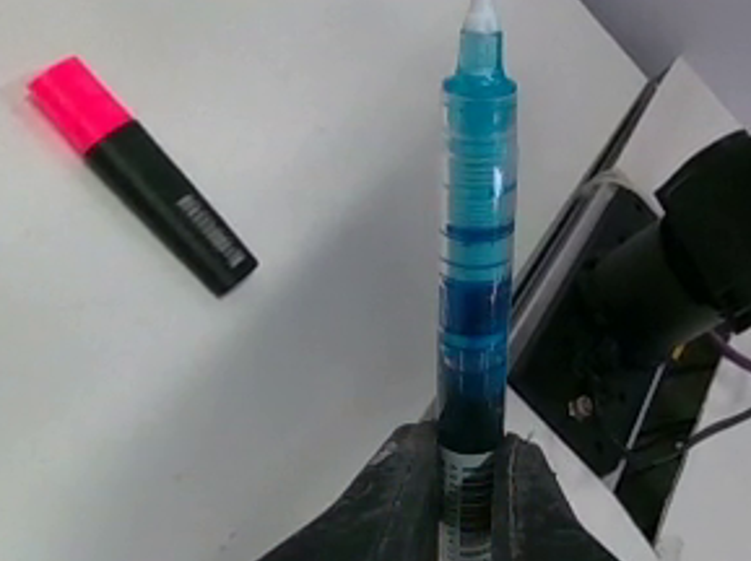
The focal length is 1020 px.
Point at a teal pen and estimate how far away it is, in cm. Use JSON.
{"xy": [476, 312], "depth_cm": 13.2}
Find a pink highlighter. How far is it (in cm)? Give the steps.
Position in the image: (141, 172)
Opposite edges: (44, 68), (237, 285)
Size in the image = sqrt((237 - 44)^2 + (285 - 68)^2) = 290 px
True size ≈ 10.6 cm
Depth = focal length * true size / size in the image = 1020 * 10.6 / 290 = 37.3 cm
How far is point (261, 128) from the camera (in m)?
0.455
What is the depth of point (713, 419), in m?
0.591
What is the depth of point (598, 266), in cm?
53.6
